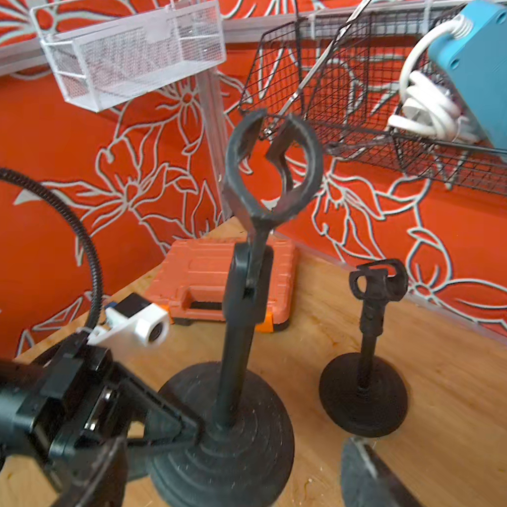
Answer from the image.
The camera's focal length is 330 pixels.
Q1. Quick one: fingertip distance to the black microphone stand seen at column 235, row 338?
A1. 8.9 cm.

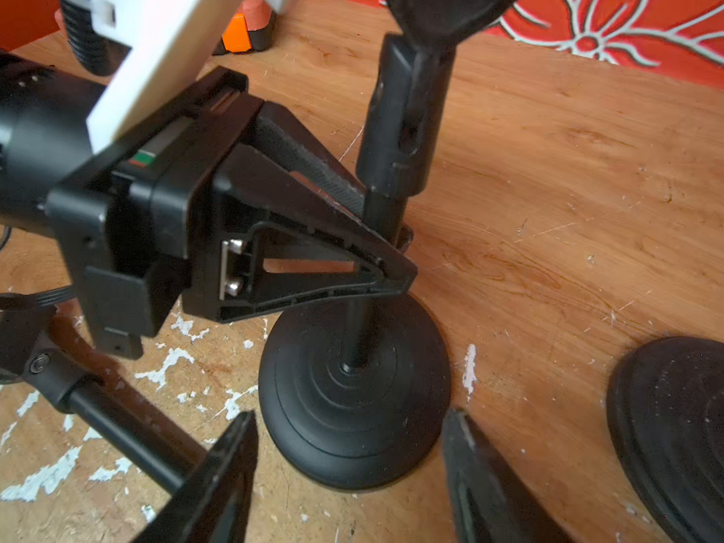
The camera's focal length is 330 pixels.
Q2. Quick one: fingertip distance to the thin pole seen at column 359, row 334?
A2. 7.7 cm.

